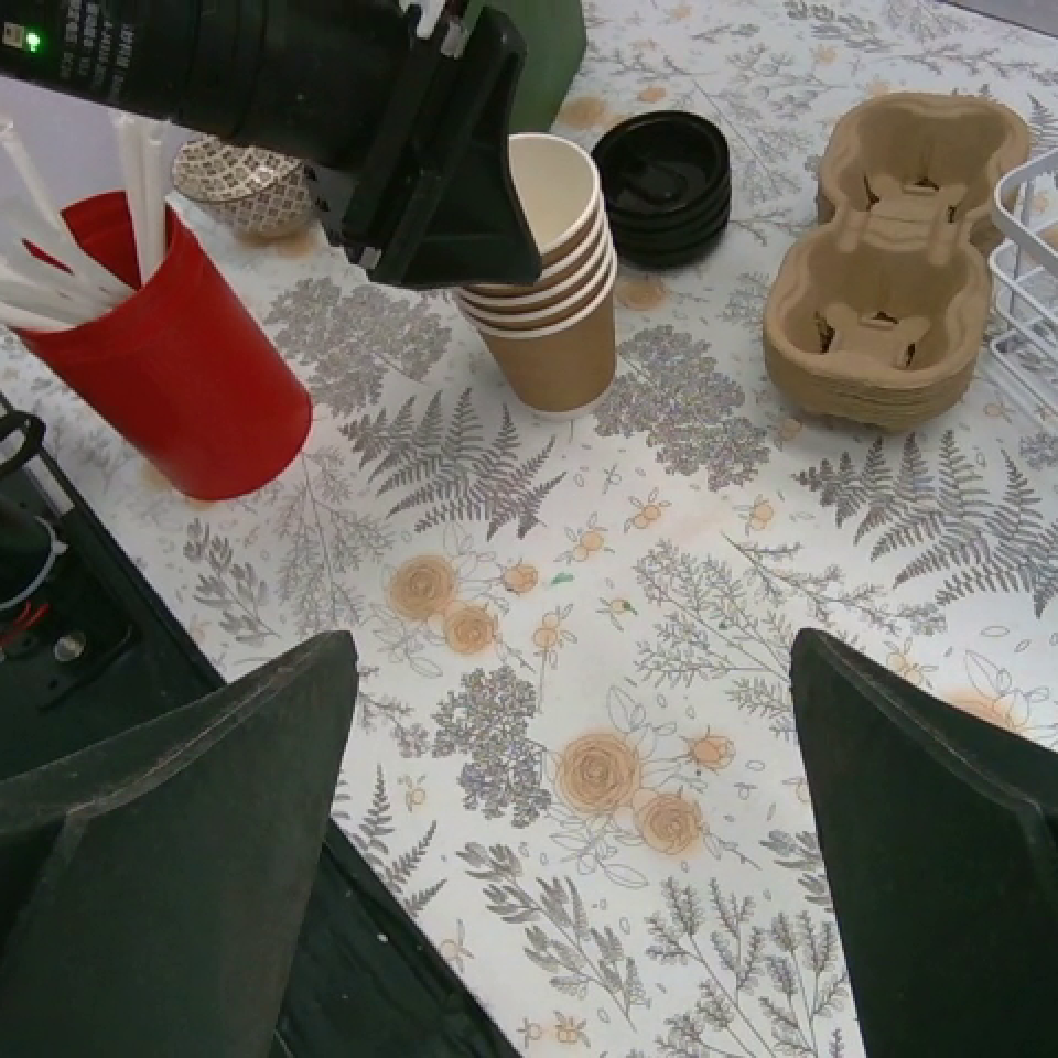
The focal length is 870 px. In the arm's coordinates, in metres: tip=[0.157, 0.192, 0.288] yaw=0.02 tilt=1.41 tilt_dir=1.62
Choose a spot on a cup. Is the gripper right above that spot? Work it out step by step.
Cup: pixel (177, 364)
Spot straight below the gripper: (700, 893)
Offset right in the image ≈ -0.248 m
Offset up in the image ≈ 0.251 m
Image right, in the arm's axes = (cos(yaw), sin(yaw)) = (cos(0.02), sin(0.02)) = (1.000, 0.020)
Image up, in the arm's axes = (-sin(yaw), cos(yaw)) = (-0.020, 1.000)
Move = offset right × image right + offset up × image up = -0.248 × (1.000, 0.020) + 0.251 × (-0.020, 1.000) = (-0.253, 0.246) m
Target = tip + move = (0.157, 0.192) + (-0.253, 0.246) = (-0.096, 0.438) m
Distance to move = √((-0.253)² + 0.246²) = 0.353 m
Lined up (within 0.02 m)? 0.353 ≥ 0.02, so no
